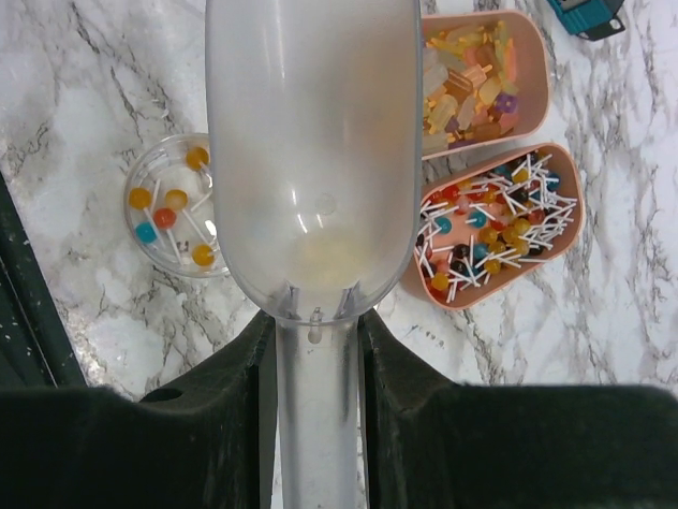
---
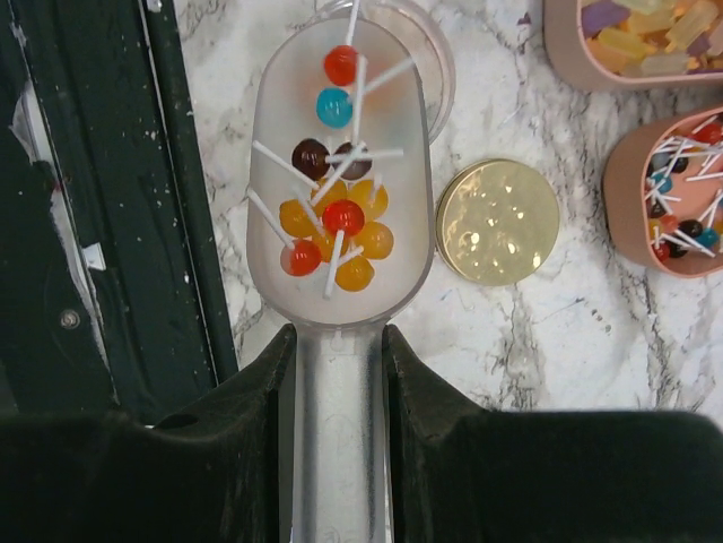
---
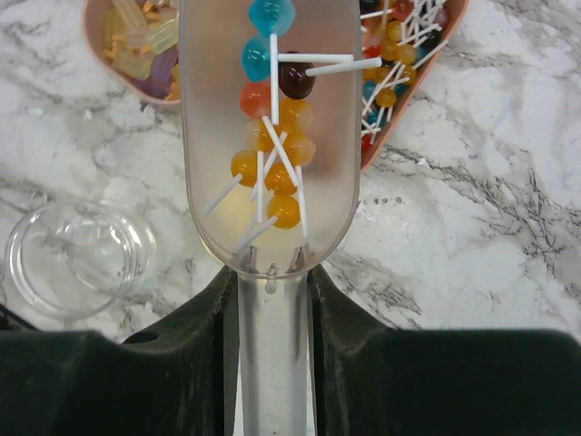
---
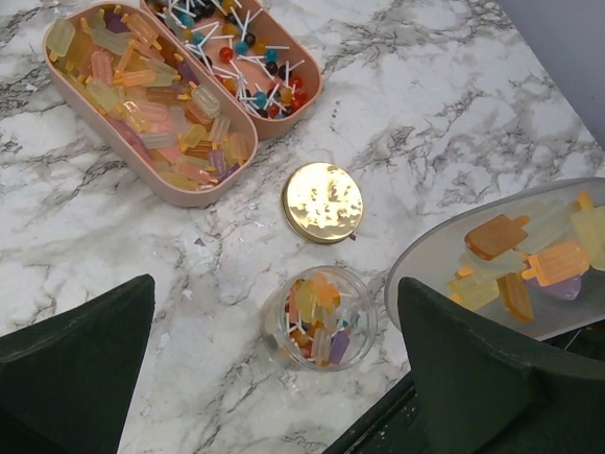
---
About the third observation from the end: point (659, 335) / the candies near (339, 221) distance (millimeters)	326
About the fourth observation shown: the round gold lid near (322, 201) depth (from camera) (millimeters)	404
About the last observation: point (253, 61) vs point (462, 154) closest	point (253, 61)
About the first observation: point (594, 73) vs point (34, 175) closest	point (34, 175)
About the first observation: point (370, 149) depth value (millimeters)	128
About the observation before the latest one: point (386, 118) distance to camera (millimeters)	271
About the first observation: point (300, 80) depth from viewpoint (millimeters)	123
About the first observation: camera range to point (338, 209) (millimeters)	127
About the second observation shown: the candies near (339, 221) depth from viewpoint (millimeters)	129
